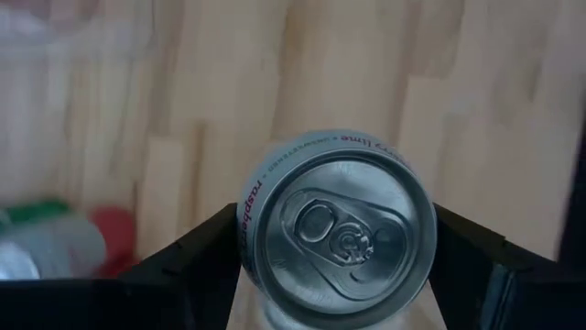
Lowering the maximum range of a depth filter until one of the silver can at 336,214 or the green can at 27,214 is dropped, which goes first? the green can
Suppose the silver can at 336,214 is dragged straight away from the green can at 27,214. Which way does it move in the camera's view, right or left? right
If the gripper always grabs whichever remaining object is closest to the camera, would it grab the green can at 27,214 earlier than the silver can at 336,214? no
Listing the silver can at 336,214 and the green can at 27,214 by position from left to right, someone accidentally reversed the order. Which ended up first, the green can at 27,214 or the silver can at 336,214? the silver can
